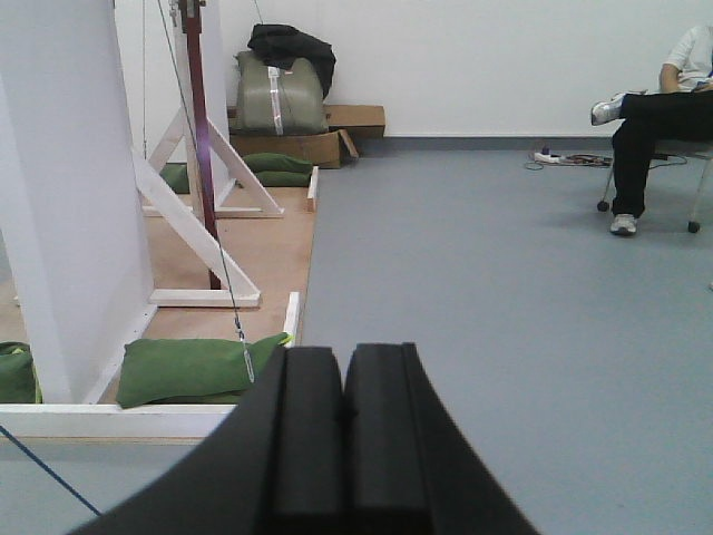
Query: Which object lies further away from the lens, the spot at pixel (660, 214) or the white frame braces at (181, 211)?
Result: Of the spot at pixel (660, 214) and the white frame braces at (181, 211), the one with the larger depth is the spot at pixel (660, 214).
Query: How much further from the lens than the brown door at (202, 143) is the spot at pixel (420, 214)?
Result: Taking the brown door at (202, 143) as the reference, the spot at pixel (420, 214) is farther away by 3.6 ft.
Query: does the spot at pixel (611, 402) exceed 3 ft in distance from the camera
Result: Yes.
Query: Find the distance between the spot at pixel (520, 221) and the camera.
Result: Along the camera's viewing axis, the spot at pixel (520, 221) is 9.4 ft out.
Query: Quick one: depth of the spot at pixel (427, 67)?
Result: The spot at pixel (427, 67) appears at a camera distance of 13.3 ft.
Query: Tell me how far it is between the brown door at (202, 143) and the white frame braces at (181, 211).
Result: Measured point to point, the brown door at (202, 143) and the white frame braces at (181, 211) are 0.8 ft apart.
